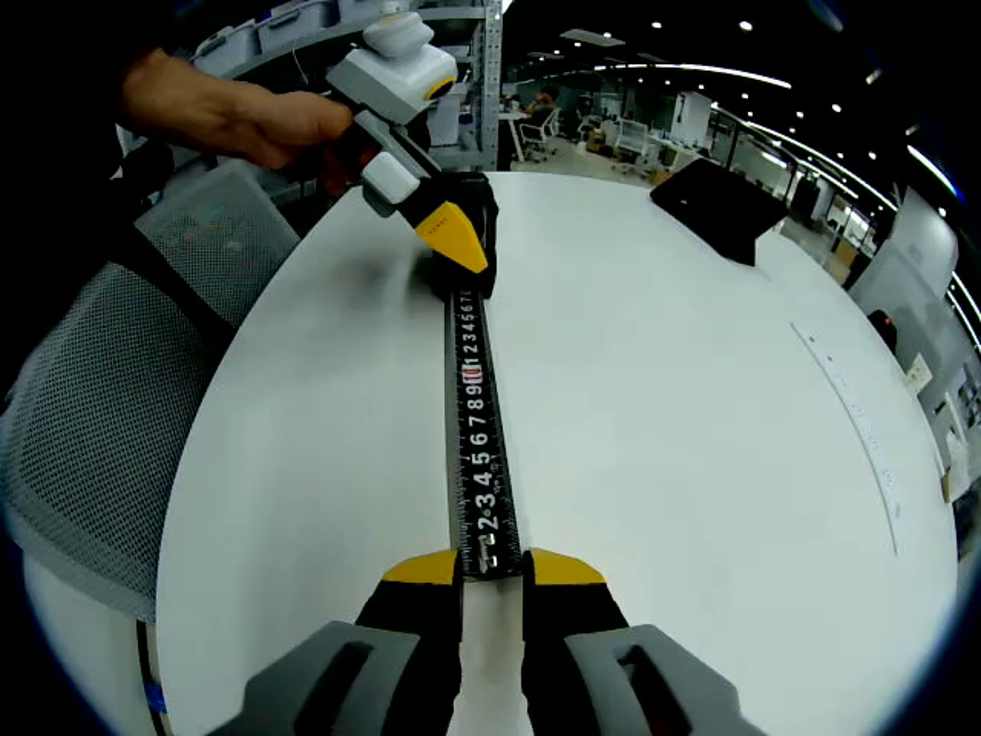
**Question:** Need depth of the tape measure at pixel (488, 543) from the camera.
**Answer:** Approximately 0.11 m

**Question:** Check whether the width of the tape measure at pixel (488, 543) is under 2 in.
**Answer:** Yes

